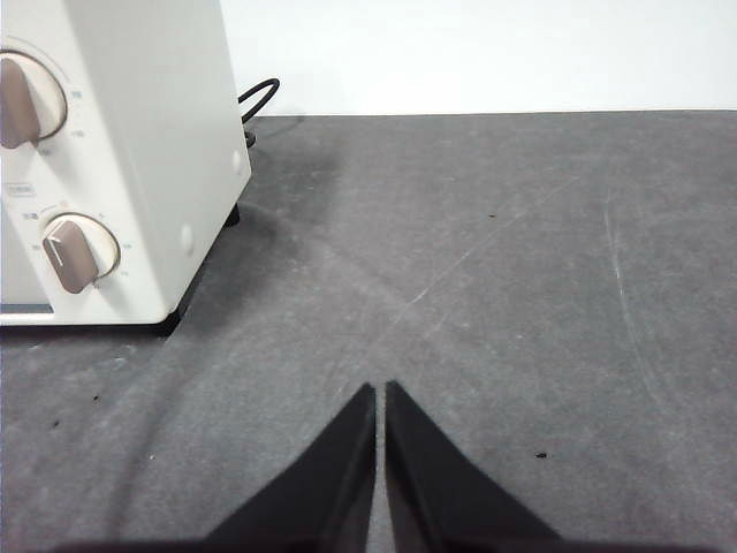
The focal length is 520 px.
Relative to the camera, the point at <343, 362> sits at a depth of 30.4cm.
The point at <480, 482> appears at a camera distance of 7.9cm.
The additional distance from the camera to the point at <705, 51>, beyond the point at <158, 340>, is 30.6cm.
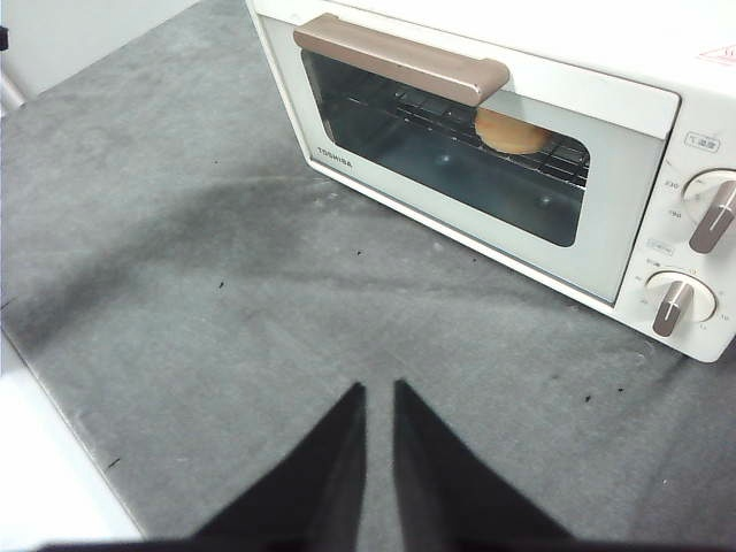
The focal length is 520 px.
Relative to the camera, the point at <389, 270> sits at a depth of 44.2cm.
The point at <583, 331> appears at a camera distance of 37.7cm.
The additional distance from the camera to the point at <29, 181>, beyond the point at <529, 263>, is 23.5cm.
